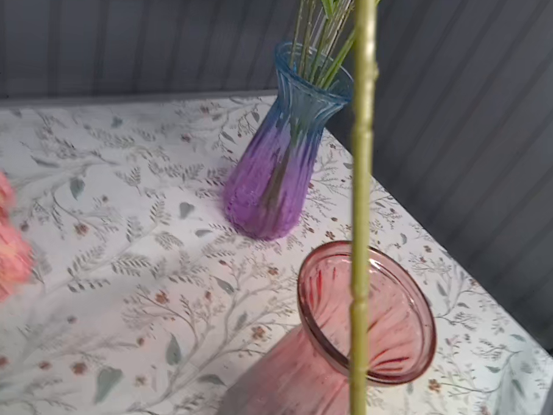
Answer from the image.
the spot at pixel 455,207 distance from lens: 0.747 metres
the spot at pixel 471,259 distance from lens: 0.742 metres
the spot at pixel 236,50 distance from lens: 0.791 metres
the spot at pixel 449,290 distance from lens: 0.631 metres
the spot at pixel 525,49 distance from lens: 0.601 metres
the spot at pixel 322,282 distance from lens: 0.270 metres
